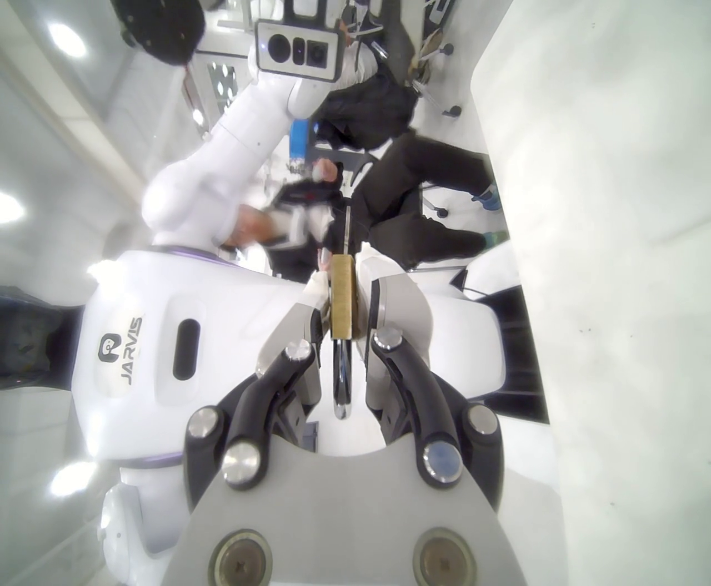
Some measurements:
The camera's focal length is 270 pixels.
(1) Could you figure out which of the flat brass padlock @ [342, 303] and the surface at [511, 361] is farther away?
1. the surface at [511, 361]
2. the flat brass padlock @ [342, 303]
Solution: 1
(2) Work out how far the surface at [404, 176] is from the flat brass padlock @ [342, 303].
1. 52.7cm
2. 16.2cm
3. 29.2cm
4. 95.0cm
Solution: 4
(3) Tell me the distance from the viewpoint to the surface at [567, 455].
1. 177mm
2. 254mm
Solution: 2
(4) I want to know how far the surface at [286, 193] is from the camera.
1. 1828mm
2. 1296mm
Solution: 2
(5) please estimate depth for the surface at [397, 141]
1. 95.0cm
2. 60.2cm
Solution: 1
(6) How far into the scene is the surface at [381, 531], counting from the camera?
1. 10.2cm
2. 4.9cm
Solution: 2
